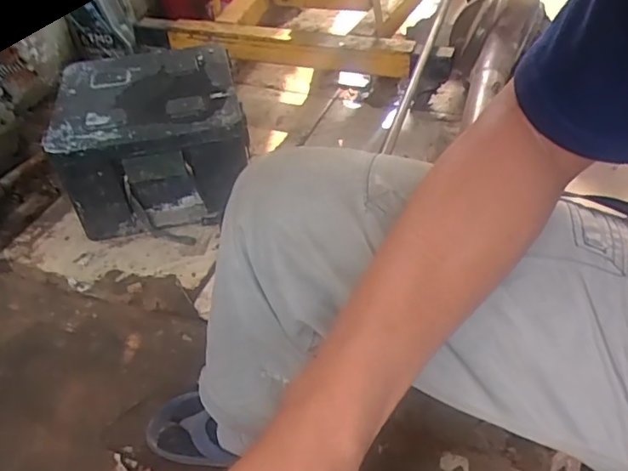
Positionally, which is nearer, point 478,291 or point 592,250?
point 478,291

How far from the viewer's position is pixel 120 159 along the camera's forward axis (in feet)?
3.052

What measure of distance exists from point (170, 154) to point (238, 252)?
0.604 m

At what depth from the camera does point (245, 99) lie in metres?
1.464

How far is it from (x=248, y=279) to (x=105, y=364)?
53.1cm

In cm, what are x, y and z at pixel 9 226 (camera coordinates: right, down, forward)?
(-62.5, -1.8, 107.2)

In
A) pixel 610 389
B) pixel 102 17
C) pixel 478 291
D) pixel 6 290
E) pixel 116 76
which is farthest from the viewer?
pixel 102 17

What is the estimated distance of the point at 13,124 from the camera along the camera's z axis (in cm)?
103.1

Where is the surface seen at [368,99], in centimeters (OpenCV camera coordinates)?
(15.6, -38.8, 148.2)

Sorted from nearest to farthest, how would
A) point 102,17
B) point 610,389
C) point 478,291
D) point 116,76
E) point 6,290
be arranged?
point 478,291 < point 610,389 < point 6,290 < point 116,76 < point 102,17

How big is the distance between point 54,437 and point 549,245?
72.9 centimetres

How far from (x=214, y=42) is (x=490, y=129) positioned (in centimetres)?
112.4

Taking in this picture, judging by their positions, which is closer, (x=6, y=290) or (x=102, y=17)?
(x=6, y=290)

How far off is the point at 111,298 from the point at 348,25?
3.740 ft

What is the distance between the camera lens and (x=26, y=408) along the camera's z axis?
2.576 ft

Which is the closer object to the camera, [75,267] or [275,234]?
[275,234]

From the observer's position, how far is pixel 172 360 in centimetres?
83.4

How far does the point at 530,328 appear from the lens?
35.3cm

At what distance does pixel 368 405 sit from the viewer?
0.839ft

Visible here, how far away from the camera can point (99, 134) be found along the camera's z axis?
3.034 feet

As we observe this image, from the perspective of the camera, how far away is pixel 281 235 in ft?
1.201

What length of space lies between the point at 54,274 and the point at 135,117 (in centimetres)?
33.5

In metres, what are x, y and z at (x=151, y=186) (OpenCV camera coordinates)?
(-0.313, -0.094, 1.001)
